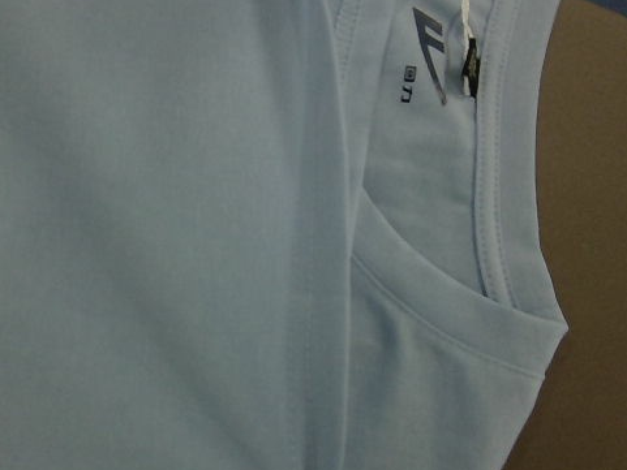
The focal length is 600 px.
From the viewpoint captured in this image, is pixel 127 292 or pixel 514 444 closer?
pixel 127 292

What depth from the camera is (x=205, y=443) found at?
0.175m

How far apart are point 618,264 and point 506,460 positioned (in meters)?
0.079

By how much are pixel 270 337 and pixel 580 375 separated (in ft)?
0.348

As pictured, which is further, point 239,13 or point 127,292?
point 239,13

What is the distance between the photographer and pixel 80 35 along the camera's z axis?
178 millimetres

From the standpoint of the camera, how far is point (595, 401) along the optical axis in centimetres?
20.8

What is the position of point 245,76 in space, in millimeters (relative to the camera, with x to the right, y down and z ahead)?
(-22, -52, 193)

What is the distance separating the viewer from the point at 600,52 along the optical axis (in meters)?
0.232

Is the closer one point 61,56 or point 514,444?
point 61,56

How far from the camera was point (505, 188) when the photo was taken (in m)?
0.212

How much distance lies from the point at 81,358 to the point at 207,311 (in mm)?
38

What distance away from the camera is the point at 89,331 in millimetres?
173

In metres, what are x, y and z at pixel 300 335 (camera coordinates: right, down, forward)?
(-0.004, 0.030, 0.185)

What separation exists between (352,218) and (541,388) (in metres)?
0.084

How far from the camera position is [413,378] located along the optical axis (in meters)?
0.192

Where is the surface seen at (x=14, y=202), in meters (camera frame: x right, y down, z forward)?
(-0.086, -0.009, 0.169)

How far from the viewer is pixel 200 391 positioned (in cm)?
17.7

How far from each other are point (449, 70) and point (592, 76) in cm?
6.0

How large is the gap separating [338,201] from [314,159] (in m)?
0.016

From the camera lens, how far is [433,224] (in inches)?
7.99
